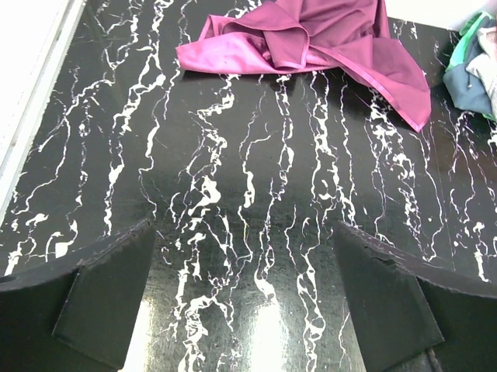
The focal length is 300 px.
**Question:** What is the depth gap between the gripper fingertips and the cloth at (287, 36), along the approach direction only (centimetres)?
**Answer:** Approximately 41.8 centimetres.

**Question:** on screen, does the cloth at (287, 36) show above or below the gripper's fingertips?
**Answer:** The cloth at (287, 36) appears above the gripper's fingertips in the image.

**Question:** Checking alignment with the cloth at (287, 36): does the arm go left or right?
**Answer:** Looks like right.

